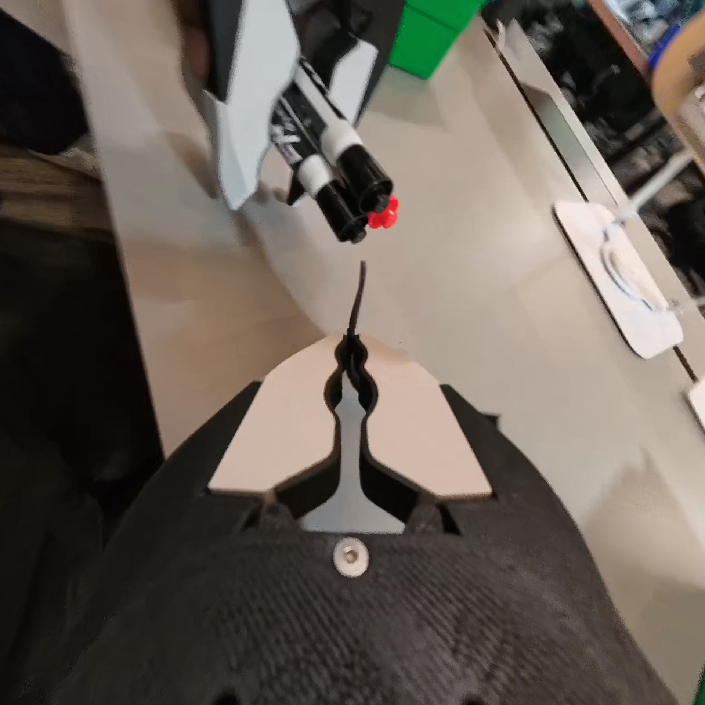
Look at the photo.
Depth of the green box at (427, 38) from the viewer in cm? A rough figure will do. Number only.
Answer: 32
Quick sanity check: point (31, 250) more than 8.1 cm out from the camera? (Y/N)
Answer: Y
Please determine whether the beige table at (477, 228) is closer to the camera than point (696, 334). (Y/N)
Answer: Y
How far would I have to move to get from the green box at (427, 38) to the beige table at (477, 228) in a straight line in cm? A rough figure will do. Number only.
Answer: 22
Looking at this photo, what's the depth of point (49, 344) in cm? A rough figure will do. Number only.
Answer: 19
